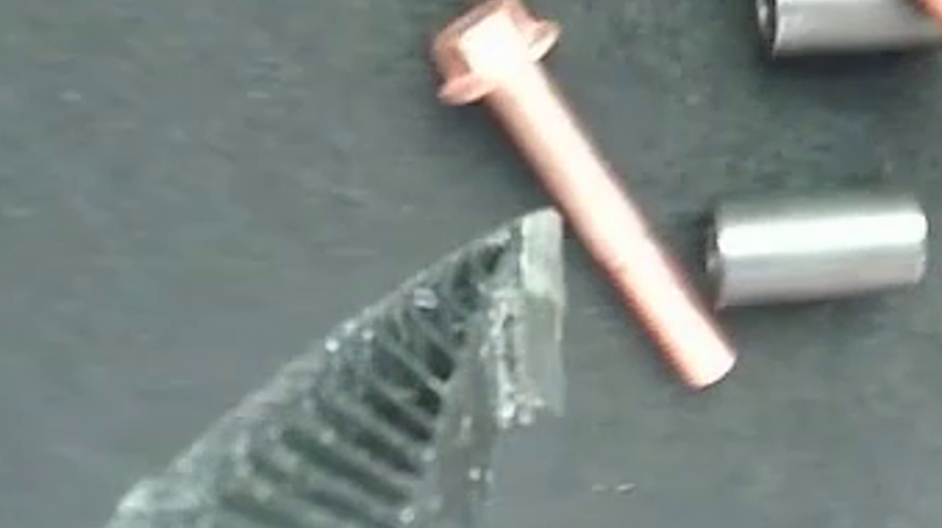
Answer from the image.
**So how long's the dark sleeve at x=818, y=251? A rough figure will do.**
4 centimeters

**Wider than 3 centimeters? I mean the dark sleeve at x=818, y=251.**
No

